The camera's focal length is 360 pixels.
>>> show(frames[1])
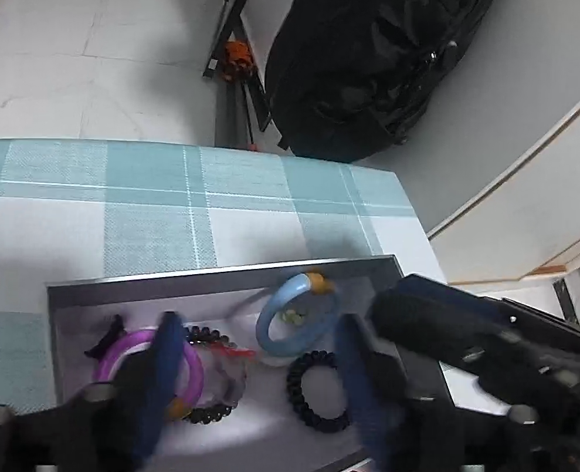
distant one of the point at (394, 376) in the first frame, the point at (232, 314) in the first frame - The point at (232, 314) in the first frame.
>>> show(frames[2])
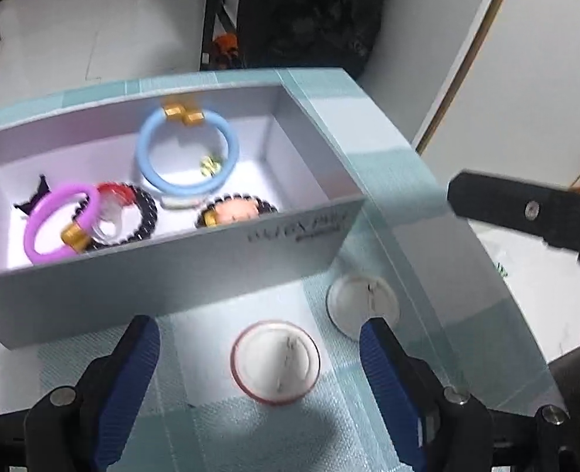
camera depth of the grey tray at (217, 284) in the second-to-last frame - 16 centimetres.
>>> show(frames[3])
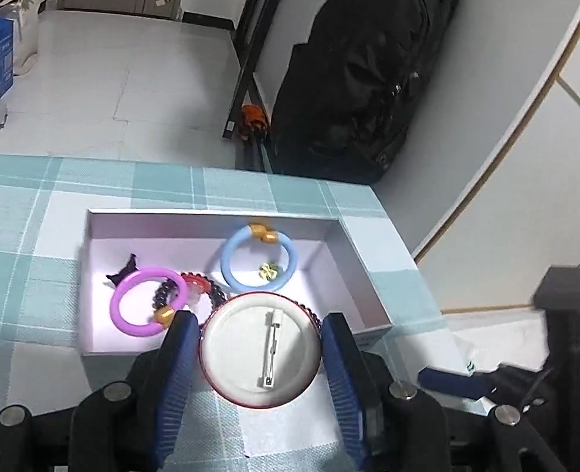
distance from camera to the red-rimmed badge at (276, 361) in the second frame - 16 centimetres.
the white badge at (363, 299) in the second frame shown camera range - 19 centimetres.
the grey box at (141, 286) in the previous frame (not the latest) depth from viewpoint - 14 centimetres.
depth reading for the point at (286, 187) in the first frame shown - 29 centimetres.
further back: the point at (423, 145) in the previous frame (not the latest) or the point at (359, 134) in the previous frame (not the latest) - The point at (423, 145) in the previous frame (not the latest).
